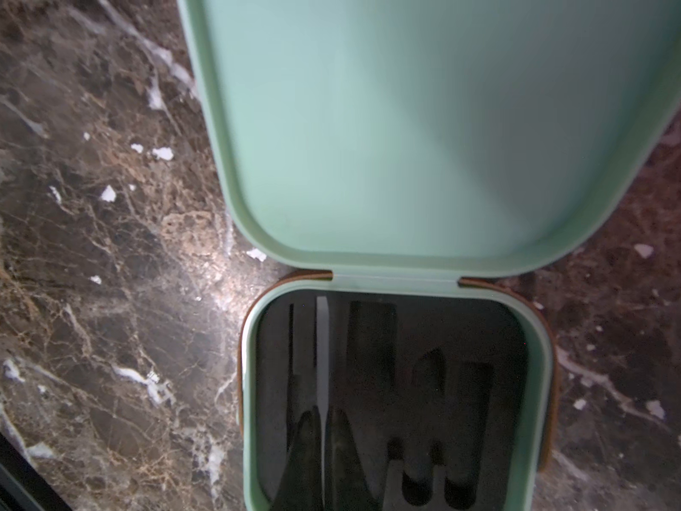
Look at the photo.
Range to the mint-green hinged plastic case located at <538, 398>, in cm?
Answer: approx. 11.7 cm
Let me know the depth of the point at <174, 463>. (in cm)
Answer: approx. 13.1 cm
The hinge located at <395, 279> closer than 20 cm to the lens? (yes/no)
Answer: yes
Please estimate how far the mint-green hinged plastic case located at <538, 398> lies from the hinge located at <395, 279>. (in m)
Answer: approx. 0.071 m
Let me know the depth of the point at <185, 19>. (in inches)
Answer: approx. 4.1 in
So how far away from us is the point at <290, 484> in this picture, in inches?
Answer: approx. 2.4 in
